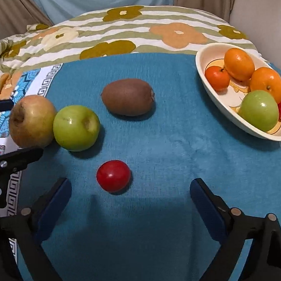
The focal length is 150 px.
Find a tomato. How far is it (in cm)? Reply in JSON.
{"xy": [114, 175], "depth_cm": 13.5}
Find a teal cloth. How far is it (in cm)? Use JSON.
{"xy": [178, 155], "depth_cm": 16.0}
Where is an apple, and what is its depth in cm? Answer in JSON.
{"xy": [32, 121], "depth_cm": 13.9}
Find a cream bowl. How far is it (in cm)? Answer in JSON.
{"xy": [214, 93], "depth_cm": 14.8}
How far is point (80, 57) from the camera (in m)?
0.580
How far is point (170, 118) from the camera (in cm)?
18.1
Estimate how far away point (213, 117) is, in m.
0.173
